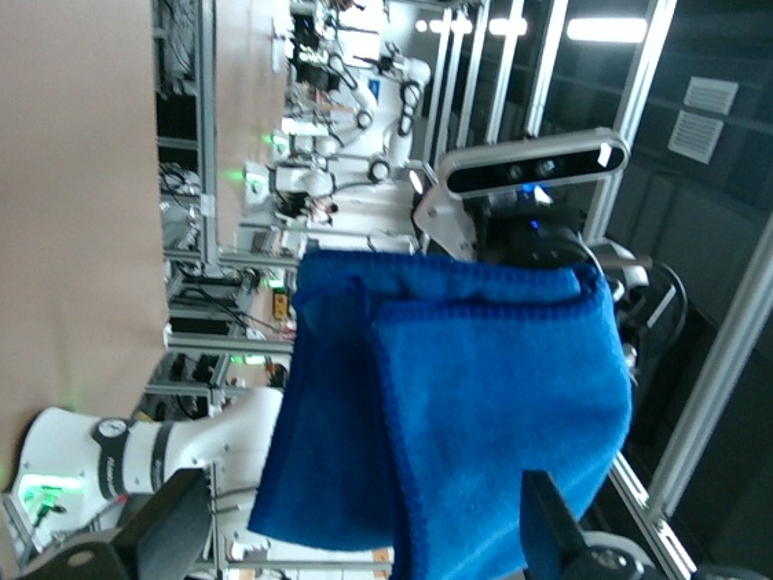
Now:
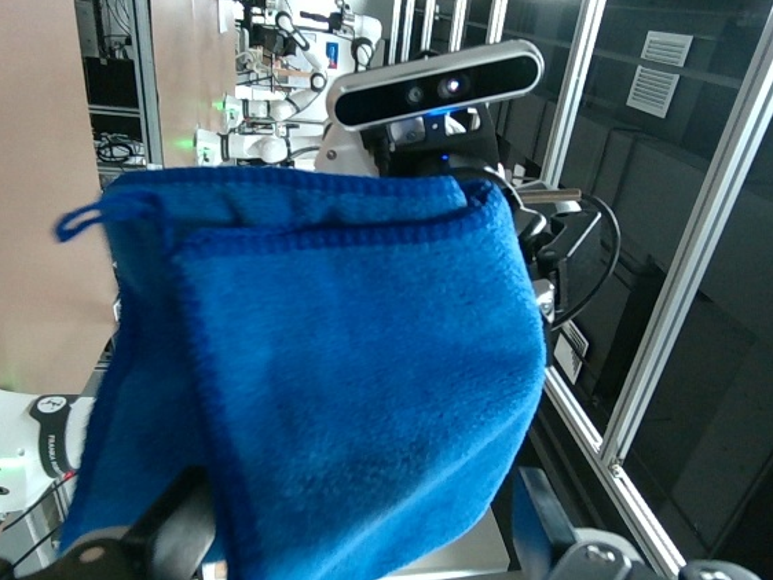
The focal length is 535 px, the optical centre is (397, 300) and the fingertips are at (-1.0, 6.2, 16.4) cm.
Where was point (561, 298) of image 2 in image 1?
[640, 361]
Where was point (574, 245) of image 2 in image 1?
[652, 315]
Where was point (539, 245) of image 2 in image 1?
[619, 311]
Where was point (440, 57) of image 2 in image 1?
[537, 137]
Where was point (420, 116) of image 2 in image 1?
[515, 187]
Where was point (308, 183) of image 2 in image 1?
[463, 270]
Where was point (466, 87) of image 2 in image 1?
[560, 168]
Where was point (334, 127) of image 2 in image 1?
[437, 190]
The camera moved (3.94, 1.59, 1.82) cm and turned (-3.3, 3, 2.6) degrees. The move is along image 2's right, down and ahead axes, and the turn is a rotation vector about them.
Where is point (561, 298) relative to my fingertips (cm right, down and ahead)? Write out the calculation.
In image 1: (640, 361)
Lens distortion: small
Corrected for the turn = (640, 361) rotated by (3.3, -3, -2.6) degrees = (608, 319)
Disparity in x = 608 - 561 = 47 px
Pixels from centre = 608 - 397 = 211 px
Depth = (focal length * move right - pixels from centre * move ahead) / disparity = (535 * 3.94 - 211 * 1.82) / 47 = (2107.9 - 384.02) / 47 = 1723.88 / 47 = 36.7 cm
Right of the camera = (x - centre x) * depth / focal length = (561 - 397) * 36.7 / 535 = 11.3 cm
Down from the camera = (y - centre y) * depth / focal length = (298 - 300) * 36.7 / 535 = -0.1 cm
Offset = (right, down, depth) - fingertips = (11.3, -0.1, 36.7) - (-1.0, 6.2, 16.4) = (12.3, -6.3, 20.3) cm
Would the fingertips close on that exact spot? no
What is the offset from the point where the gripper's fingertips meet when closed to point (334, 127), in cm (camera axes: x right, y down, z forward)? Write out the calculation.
In image 1: (437, 190)
Lens distortion: small
Corrected for the turn = (437, 190) rotated by (3.3, -3, -2.6) degrees = (403, 157)
Disparity in x = 403 - 334 = 69 px
Pixels from centre = 403 - 397 = 6 px
Depth = (focal length * move right - pixels from centre * move ahead) / disparity = (535 * 3.94 - 6 * 1.82) / 69 = (2107.9 - 10.92) / 69 = 2096.98 / 69 = 30.4 cm
Right of the camera = (x - centre x) * depth / focal length = (334 - 397) * 30.4 / 535 = -3.6 cm
Down from the camera = (y - centre y) * depth / focal length = (127 - 300) * 30.4 / 535 = -9.8 cm
Offset = (right, down, depth) - fingertips = (-3.6, -9.8, 30.4) - (-1.0, 6.2, 16.4) = (-2.6, -16.0, 14.0) cm
Would the fingertips close on that exact spot? no
